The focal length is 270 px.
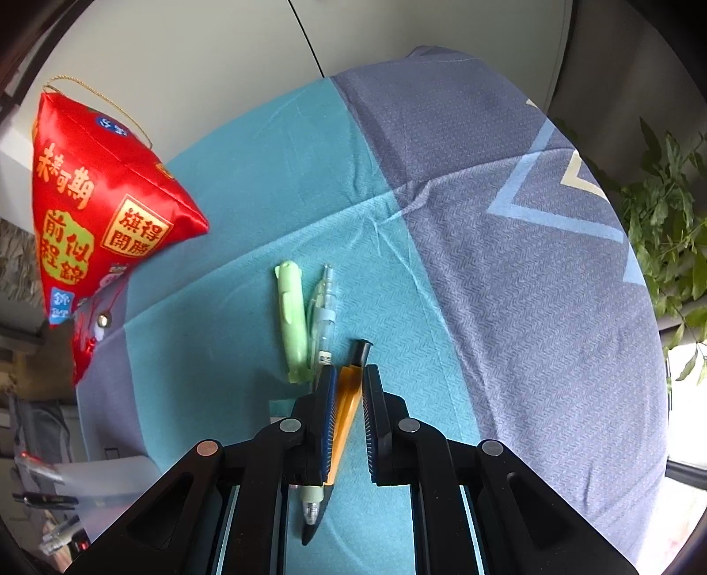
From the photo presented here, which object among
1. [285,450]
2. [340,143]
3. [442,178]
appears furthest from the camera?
[340,143]

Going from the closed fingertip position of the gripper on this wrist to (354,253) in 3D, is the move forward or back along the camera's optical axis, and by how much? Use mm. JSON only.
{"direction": "forward", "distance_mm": 19}

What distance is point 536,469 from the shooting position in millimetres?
99

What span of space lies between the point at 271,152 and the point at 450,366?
0.20 m

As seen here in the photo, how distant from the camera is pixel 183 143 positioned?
38.1cm

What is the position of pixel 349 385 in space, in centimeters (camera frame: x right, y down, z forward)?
(-0.1, 3.9, 12.5)

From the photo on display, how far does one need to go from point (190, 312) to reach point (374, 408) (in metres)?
0.15

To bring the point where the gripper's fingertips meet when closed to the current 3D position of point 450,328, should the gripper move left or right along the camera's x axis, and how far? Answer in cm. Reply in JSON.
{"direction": "right", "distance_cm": 4.8}

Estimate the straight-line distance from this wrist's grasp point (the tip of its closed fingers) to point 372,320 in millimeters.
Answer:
31

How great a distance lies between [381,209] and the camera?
149 millimetres

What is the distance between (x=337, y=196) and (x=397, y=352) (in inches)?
3.90

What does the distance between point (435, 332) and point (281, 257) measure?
0.10 meters

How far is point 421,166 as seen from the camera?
0.15m

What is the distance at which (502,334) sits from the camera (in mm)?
121

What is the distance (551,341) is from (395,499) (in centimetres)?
11.6

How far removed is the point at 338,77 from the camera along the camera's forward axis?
0.639 feet

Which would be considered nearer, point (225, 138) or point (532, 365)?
point (532, 365)

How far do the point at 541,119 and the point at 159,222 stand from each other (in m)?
0.30

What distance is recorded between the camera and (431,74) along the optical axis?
6.83 inches

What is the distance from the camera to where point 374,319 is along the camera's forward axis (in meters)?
0.14

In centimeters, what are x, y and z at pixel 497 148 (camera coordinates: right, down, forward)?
(9.7, -10.2, 14.1)

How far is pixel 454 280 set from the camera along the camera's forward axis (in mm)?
133

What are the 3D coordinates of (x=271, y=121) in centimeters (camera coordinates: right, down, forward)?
(-7.3, -16.4, 20.0)

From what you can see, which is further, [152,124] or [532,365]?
[152,124]

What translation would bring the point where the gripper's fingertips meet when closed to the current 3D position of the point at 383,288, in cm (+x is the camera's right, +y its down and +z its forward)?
(1.6, -4.4, 1.2)

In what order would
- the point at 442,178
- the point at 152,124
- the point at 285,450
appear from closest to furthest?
the point at 285,450
the point at 442,178
the point at 152,124

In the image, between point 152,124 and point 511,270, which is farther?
point 152,124
